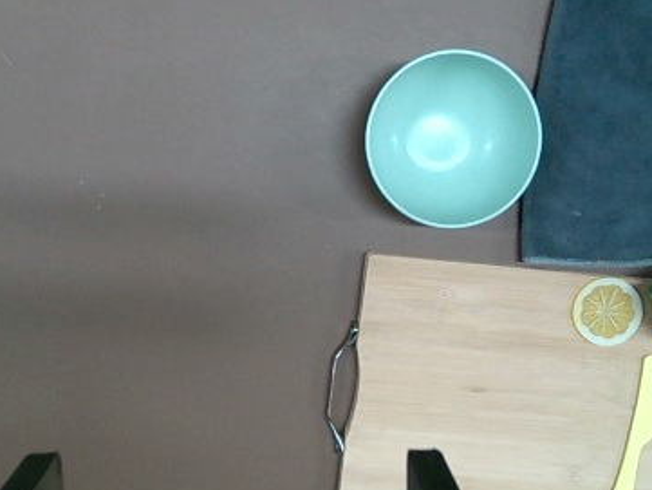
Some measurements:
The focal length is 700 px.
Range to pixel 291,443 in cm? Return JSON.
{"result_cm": 60.9}
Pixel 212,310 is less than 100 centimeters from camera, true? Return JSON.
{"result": true}
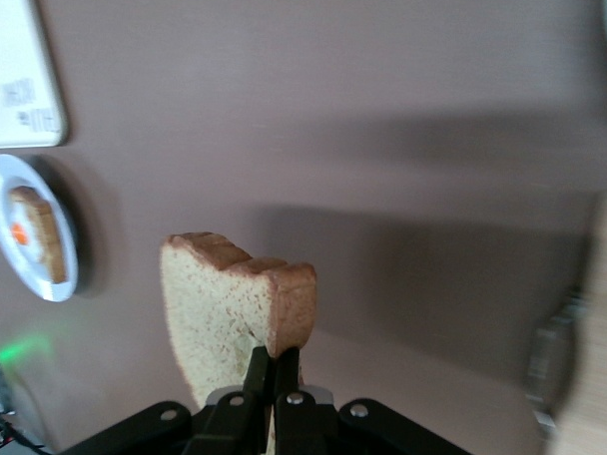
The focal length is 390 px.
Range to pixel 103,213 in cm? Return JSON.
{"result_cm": 48.9}
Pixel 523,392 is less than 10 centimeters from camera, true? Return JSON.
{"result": false}
